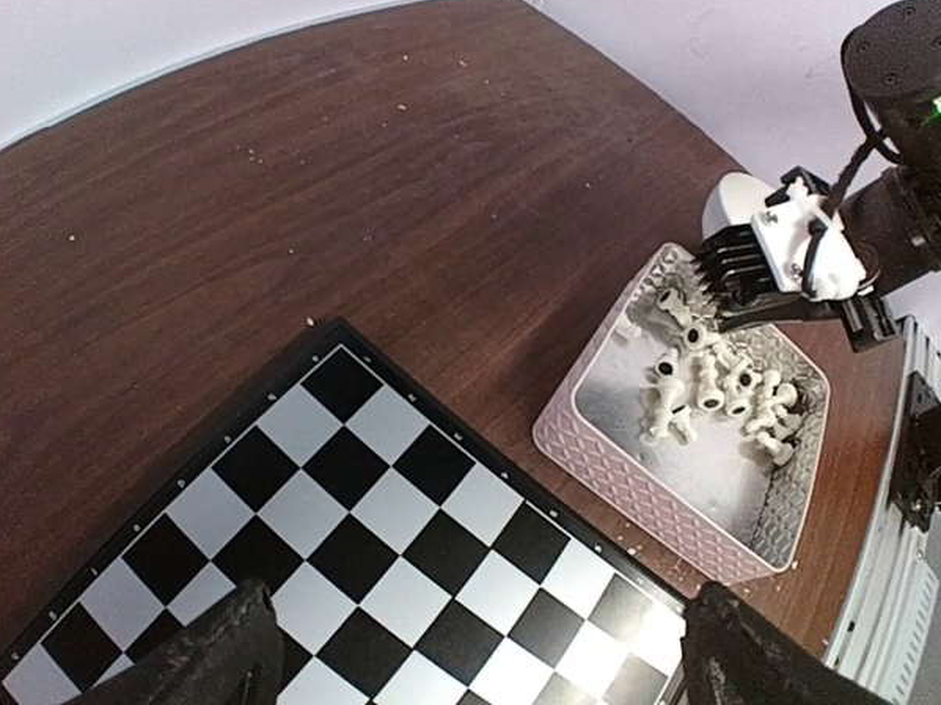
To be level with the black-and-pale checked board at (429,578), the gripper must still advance 10.2cm.
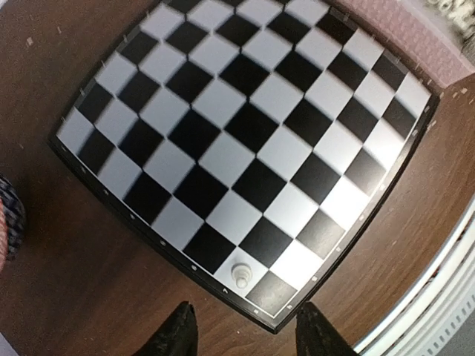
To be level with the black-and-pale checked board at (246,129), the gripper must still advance 12.5cm.
